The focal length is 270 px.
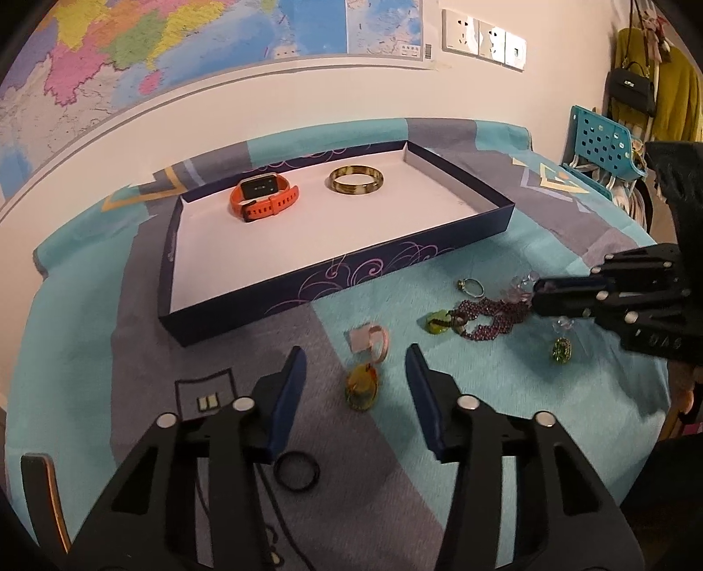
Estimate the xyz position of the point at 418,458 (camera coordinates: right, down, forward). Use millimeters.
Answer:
(32, 86, 109)

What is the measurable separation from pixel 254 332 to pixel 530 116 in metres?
0.754

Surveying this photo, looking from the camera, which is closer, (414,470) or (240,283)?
(414,470)

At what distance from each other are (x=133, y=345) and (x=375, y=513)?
194 millimetres

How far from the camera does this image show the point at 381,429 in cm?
12.1

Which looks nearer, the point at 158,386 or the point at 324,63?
the point at 158,386

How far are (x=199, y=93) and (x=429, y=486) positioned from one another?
44.7 cm

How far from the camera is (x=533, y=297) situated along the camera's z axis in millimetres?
143

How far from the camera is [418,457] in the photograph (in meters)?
0.110

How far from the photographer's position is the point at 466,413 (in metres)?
0.068

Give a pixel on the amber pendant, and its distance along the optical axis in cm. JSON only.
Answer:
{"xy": [361, 387], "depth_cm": 12.9}

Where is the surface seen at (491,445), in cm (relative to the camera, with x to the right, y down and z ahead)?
(3.5, 4.2, 5.4)

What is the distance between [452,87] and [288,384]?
0.530m

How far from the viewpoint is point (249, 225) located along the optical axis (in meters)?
0.240

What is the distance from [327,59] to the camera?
0.934ft

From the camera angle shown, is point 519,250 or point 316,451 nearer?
point 316,451

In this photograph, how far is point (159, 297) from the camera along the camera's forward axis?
142 mm

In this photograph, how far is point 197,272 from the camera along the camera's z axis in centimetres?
19.8
